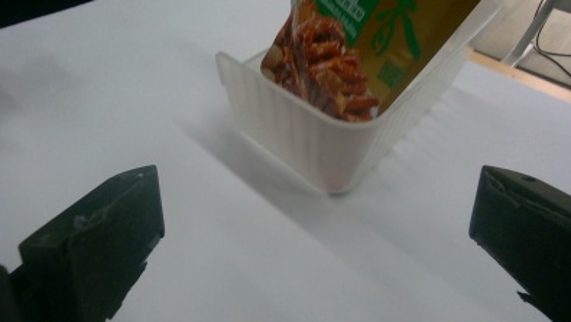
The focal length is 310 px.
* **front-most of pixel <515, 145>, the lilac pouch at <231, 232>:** Not found
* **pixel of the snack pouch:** <359, 42>
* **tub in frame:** Y
